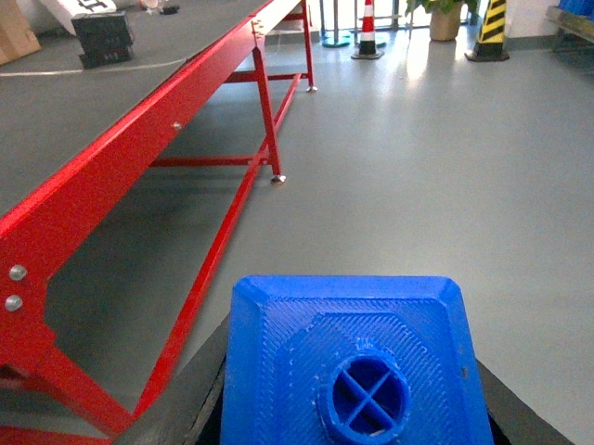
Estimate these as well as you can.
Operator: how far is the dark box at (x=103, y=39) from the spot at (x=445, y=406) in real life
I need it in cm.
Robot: It's about 128.7 cm.
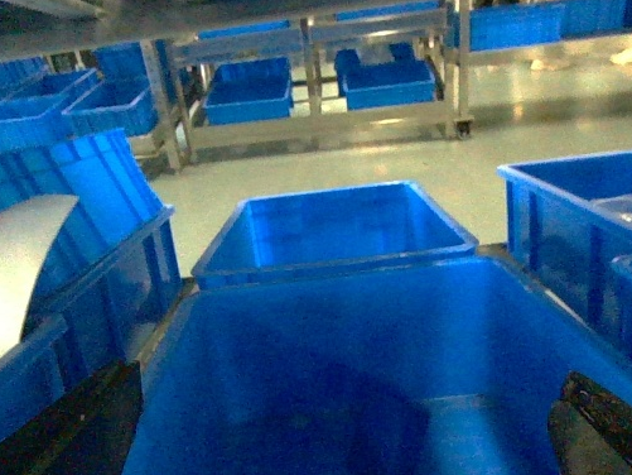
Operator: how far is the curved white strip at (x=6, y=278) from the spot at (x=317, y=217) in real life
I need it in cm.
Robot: It's about 57.3 cm.
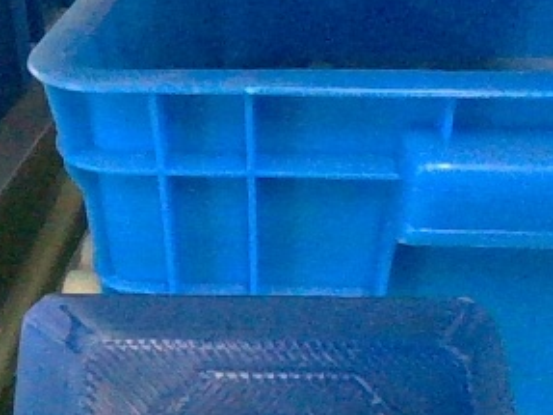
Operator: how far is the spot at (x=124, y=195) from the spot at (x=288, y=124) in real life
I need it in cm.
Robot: It's about 5.7 cm.
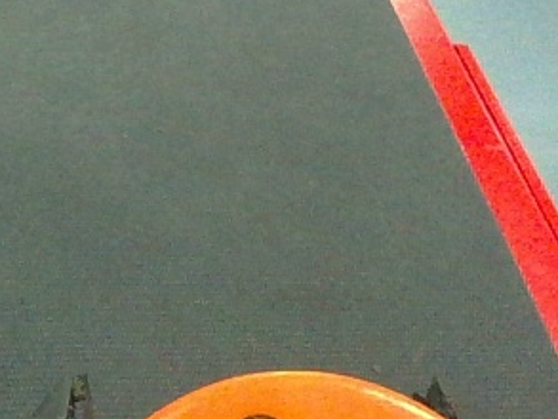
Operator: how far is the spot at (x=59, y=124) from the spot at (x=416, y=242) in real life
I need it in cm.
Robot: It's about 17.5 cm.
